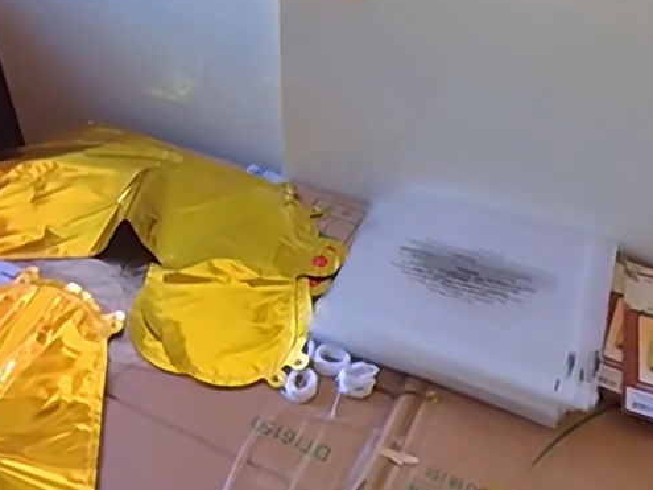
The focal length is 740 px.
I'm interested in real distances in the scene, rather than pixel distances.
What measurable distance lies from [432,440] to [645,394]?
0.169 meters

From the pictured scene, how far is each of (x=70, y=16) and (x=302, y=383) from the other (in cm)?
67.1

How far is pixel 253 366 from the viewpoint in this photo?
0.596 metres

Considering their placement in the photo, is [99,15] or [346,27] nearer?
[346,27]

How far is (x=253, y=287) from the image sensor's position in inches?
25.96

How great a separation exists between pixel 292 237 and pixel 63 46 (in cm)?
51.8

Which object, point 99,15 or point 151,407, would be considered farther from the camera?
point 99,15

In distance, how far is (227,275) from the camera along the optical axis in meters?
0.670

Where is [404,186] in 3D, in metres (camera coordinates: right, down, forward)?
(0.077, -0.058, 0.751)

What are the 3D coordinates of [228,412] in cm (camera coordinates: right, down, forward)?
(-7.6, 13.0, 56.8)

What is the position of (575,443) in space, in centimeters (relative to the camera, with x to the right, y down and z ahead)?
(18.5, 14.7, 56.5)

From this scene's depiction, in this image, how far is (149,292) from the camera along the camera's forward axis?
0.657 metres

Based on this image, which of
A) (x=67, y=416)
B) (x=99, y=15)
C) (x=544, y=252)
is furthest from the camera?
(x=99, y=15)

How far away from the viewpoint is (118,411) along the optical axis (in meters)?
0.563

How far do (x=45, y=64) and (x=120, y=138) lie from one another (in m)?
0.264

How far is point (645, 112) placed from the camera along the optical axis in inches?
26.77

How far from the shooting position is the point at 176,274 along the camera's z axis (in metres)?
0.672

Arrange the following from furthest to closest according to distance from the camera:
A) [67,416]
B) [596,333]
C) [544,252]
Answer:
[544,252] → [596,333] → [67,416]

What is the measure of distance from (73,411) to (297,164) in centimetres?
35.7

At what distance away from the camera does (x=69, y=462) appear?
52.5 centimetres

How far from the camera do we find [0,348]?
0.605 m

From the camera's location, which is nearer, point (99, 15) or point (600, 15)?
point (600, 15)

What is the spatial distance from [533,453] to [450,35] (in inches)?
14.90
